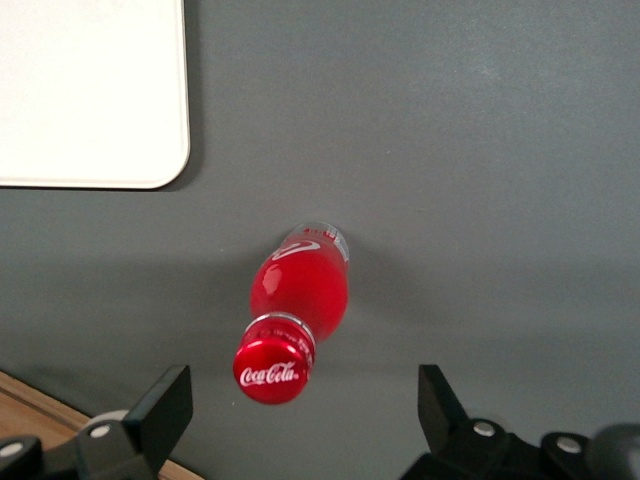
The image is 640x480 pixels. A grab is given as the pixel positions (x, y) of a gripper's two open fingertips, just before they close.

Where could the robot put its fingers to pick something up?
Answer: [[225, 314], [340, 351]]

